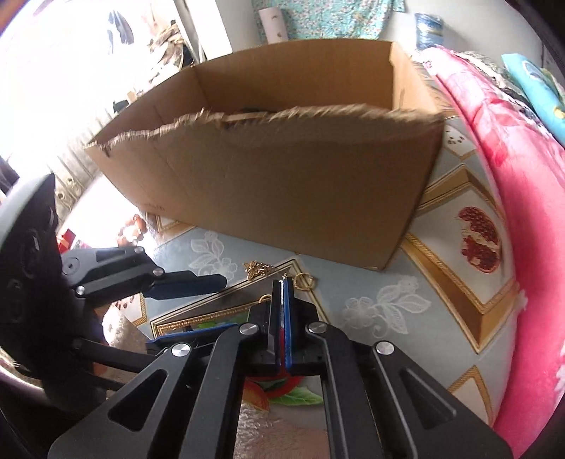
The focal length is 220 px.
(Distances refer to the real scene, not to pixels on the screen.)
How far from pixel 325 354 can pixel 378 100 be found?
0.277 metres

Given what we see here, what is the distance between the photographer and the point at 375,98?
0.700 feet

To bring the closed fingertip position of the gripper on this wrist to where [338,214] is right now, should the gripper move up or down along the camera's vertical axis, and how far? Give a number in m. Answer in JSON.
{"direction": "up", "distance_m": 0.046}

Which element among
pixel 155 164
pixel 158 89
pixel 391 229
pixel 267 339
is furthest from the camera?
pixel 158 89

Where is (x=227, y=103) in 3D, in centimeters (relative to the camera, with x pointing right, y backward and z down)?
(-8.6, -30.2, -21.2)

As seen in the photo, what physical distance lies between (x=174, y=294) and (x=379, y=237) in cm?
13.5

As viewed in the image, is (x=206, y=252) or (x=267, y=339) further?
(x=206, y=252)

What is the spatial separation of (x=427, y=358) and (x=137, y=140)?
227 mm

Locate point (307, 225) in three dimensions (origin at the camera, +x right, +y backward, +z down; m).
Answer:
(0.015, -0.123, -0.005)

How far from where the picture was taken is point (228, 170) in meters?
0.104

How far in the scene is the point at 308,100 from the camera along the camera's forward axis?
255 mm

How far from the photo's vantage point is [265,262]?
0.164 m

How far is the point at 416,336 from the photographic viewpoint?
0.351 feet

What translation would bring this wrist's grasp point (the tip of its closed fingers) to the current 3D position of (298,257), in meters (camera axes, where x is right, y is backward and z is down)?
(0.013, -0.031, -0.019)

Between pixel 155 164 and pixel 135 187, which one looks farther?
pixel 135 187

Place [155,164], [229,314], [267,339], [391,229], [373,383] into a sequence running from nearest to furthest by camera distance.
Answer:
[373,383] < [267,339] < [391,229] < [155,164] < [229,314]

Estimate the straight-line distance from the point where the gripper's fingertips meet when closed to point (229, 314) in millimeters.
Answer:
46

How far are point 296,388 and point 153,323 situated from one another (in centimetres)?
12.8

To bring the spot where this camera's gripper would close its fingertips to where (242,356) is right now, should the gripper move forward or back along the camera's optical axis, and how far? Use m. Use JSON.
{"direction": "back", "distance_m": 0.061}

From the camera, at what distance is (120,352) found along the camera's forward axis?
0.264 ft

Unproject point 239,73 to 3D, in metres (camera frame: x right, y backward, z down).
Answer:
(-0.059, -0.249, -0.233)

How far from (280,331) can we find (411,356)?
9.1 cm

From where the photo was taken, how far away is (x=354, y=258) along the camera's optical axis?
0.448 feet

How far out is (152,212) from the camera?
0.731 feet

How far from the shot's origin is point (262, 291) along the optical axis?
0.494ft

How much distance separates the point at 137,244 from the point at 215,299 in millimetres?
130

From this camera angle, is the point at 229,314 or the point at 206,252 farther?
the point at 206,252
